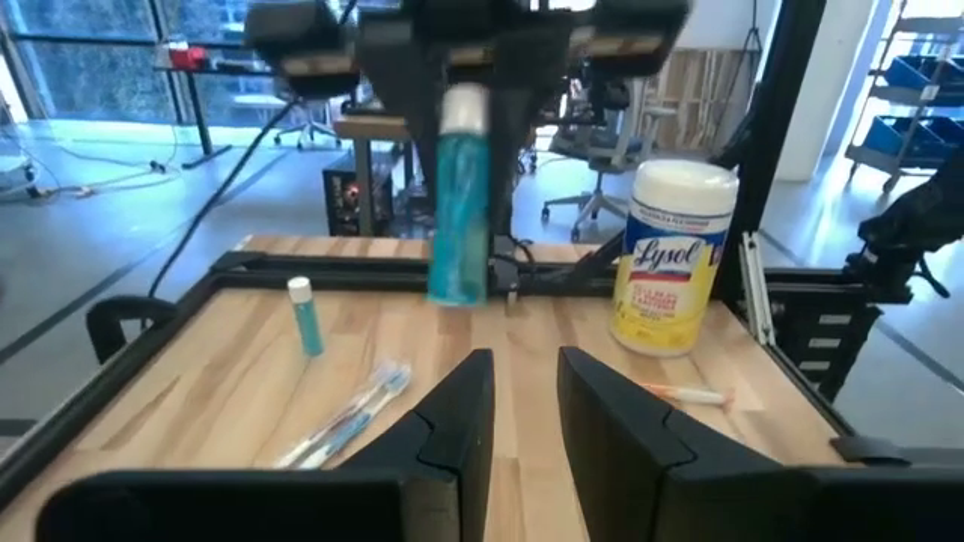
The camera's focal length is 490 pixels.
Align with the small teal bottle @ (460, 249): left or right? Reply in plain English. Pretty sure it's left.
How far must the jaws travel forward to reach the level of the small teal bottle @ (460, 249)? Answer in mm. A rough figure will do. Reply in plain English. Roughly 92 mm ahead of the tips.
